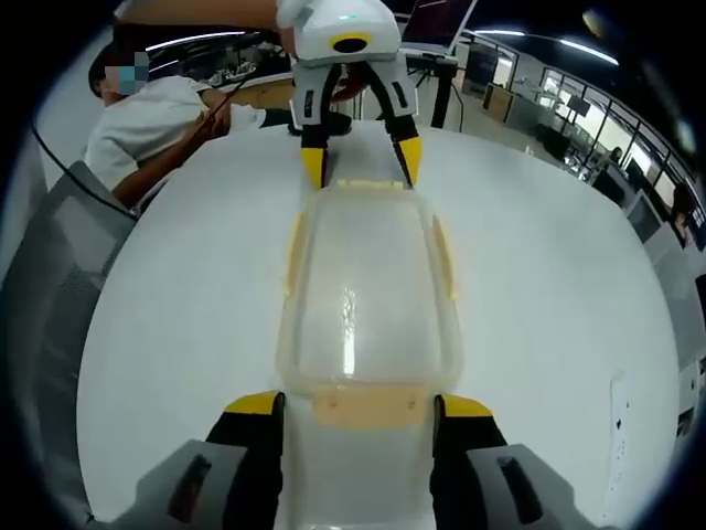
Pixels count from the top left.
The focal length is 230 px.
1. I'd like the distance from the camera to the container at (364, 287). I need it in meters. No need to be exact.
0.16
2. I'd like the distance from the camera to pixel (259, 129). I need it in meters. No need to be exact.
0.33
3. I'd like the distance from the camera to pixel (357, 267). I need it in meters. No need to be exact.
0.17
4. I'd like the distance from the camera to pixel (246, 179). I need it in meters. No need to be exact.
0.24
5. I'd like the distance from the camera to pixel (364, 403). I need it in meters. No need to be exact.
0.11
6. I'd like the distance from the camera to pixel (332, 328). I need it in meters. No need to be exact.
0.14
